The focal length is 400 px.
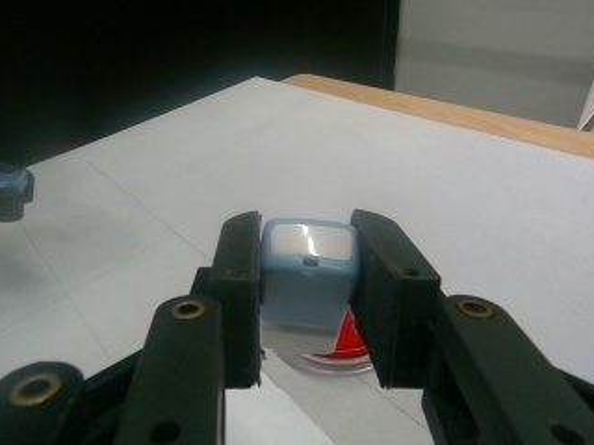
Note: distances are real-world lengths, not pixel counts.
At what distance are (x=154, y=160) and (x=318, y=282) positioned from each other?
386 mm

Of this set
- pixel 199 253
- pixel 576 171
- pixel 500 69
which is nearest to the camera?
pixel 199 253

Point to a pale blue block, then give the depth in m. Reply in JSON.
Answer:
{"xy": [309, 273], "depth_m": 0.088}

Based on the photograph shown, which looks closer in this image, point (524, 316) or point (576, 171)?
point (524, 316)

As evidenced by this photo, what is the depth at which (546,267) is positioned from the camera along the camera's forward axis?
0.27 m

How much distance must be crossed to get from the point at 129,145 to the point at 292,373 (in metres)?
0.36

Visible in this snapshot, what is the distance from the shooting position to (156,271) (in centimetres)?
29.1

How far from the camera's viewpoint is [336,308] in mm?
96

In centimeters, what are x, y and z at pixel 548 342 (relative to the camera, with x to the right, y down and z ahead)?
(13.4, 6.4, 22.3)

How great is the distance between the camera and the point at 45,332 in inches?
9.90

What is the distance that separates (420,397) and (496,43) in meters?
1.63

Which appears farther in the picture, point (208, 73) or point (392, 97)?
point (208, 73)

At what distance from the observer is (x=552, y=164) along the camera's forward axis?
362 millimetres

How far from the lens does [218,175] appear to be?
15.49 inches

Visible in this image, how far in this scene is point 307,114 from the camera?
0.49m

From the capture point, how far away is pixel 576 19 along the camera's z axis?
53.45 inches

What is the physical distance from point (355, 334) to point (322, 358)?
2.3 centimetres

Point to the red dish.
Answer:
[349,338]

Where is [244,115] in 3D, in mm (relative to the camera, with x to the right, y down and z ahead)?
(-68, -135, 507)
